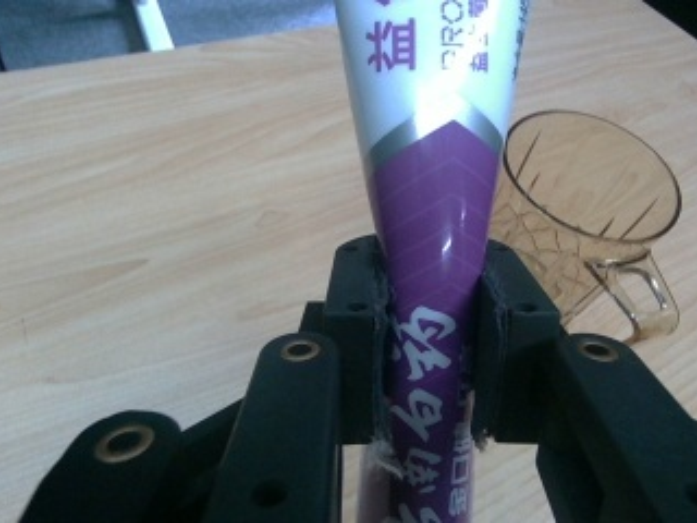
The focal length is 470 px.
Need depth of point (x=576, y=469) from the camera.
Options: 20.8 cm | 11.8 cm | 6.7 cm
Answer:
6.7 cm
Need depth of point (x=177, y=27) from the camera.
Options: 249.2 cm | 143.2 cm
Answer:
143.2 cm
Need depth of point (x=576, y=354) from the camera.
Options: 7.0 cm | 4.3 cm
Answer:
7.0 cm
Need depth of point (x=22, y=262) from the camera.
Options: 26.5 cm | 53.2 cm | 107.0 cm
Answer:
26.5 cm
